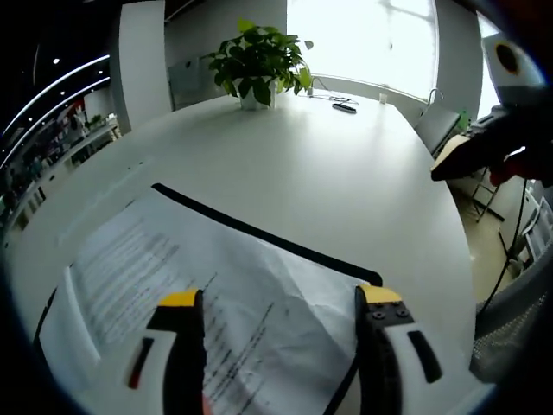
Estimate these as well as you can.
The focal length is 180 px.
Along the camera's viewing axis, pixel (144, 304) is 9.9 cm out.
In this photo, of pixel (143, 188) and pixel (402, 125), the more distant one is pixel (402, 125).
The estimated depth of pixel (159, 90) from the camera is 178.6 cm.
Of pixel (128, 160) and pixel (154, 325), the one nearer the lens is pixel (154, 325).
